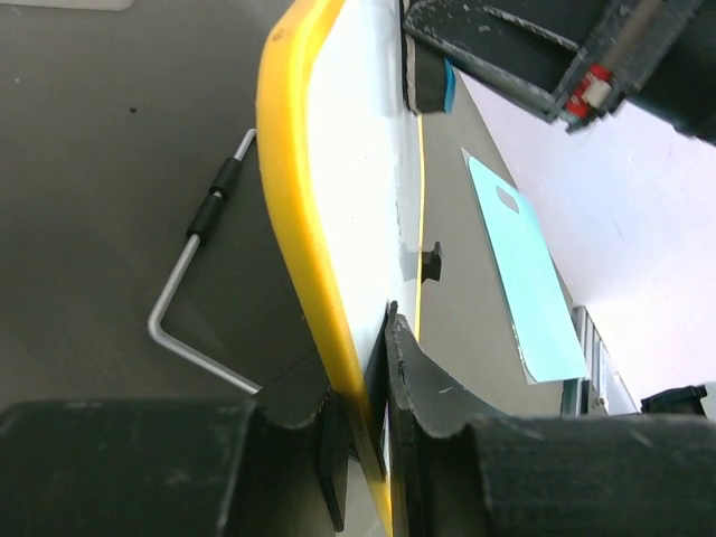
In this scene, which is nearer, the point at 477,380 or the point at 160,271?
the point at 160,271

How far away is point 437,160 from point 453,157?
57 mm

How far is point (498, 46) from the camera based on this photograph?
0.198 m

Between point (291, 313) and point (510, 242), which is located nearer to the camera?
point (291, 313)

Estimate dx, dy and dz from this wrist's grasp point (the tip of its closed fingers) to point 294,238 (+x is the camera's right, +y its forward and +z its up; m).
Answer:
(-0.012, -0.076, 0.024)

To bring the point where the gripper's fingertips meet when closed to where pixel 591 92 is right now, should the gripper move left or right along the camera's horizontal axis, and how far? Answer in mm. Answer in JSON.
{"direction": "right", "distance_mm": 94}

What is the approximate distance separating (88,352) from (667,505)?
0.177 m

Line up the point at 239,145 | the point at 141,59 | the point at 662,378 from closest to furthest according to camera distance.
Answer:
the point at 141,59
the point at 239,145
the point at 662,378

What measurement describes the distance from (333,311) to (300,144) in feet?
0.101

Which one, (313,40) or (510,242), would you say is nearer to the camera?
(313,40)

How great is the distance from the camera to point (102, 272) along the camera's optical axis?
0.562ft

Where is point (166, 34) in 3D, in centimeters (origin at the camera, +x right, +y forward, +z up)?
(-11.0, 24.1, 13.1)

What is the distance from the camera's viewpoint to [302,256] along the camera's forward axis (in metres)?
0.075

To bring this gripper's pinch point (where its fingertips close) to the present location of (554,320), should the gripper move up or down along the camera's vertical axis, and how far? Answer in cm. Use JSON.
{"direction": "down", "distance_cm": 5.3}

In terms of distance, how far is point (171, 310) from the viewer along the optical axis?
0.188 meters

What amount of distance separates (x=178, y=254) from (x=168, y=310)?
28 mm

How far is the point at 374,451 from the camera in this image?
0.108m

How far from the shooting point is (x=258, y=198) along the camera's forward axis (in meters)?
0.252

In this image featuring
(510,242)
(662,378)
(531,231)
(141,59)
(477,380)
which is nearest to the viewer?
(141,59)

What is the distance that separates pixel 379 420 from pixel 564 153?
724 millimetres

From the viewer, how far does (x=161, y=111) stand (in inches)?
8.67

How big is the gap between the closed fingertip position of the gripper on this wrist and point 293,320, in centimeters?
10.0

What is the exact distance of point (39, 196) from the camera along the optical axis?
0.536ft

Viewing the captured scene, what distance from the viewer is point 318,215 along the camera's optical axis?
0.073 m

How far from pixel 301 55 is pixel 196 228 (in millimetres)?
153

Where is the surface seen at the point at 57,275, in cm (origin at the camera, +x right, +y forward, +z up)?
(-11.2, 15.9, -0.2)

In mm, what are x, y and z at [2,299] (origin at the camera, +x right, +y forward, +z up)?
(-120, 144, -10)
